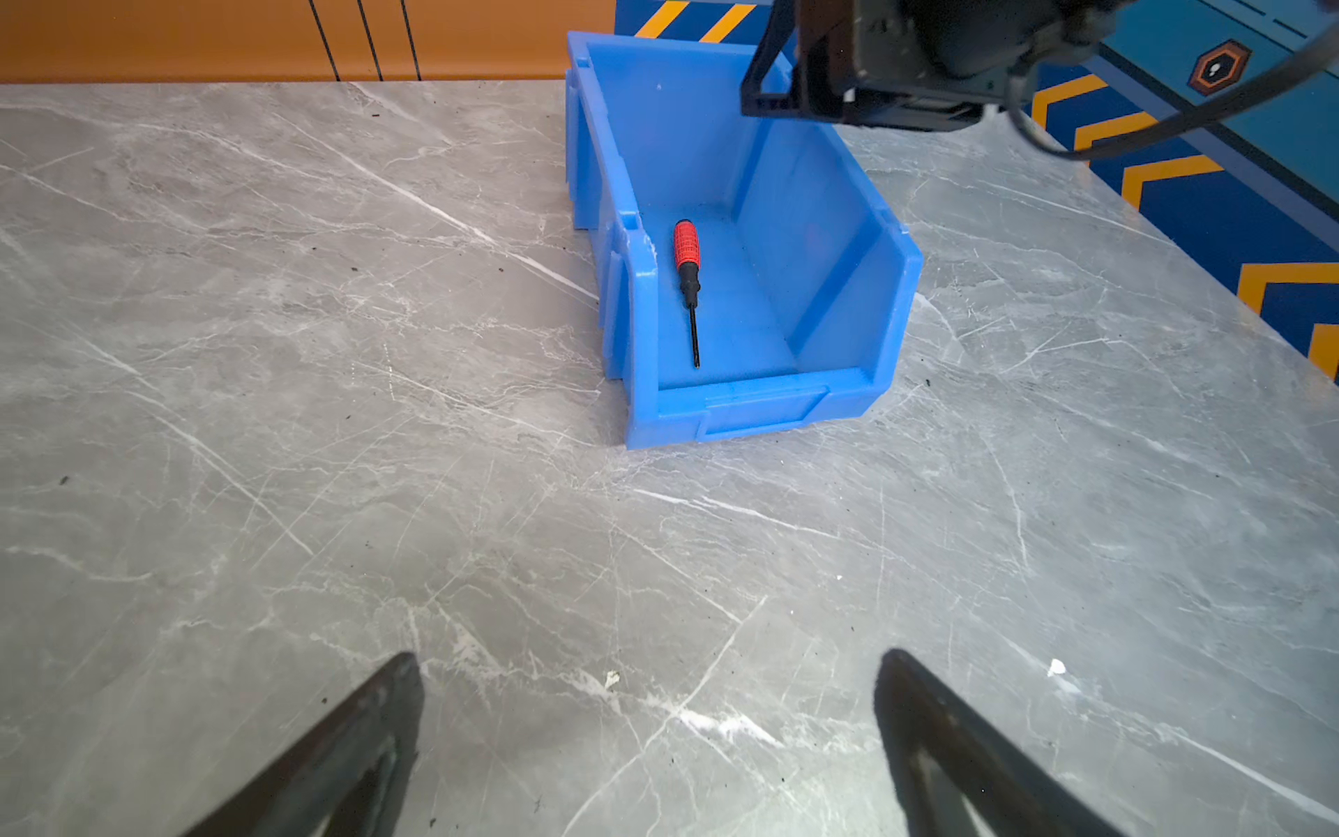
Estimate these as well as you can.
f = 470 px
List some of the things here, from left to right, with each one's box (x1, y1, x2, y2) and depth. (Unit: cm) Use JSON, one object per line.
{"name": "blue plastic bin", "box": [566, 33, 922, 448], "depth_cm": 30.6}
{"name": "red and black screwdriver", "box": [674, 219, 701, 368], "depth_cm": 35.5}

